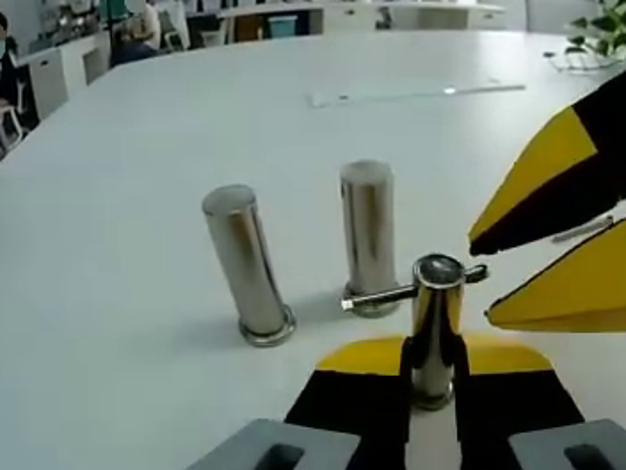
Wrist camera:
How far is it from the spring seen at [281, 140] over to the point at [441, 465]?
I'd need a view that shows the spring, and this one doesn't.
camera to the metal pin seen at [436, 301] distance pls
Its depth is about 94 millimetres.
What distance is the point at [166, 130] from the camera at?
It's roughly 379 millimetres from the lens.
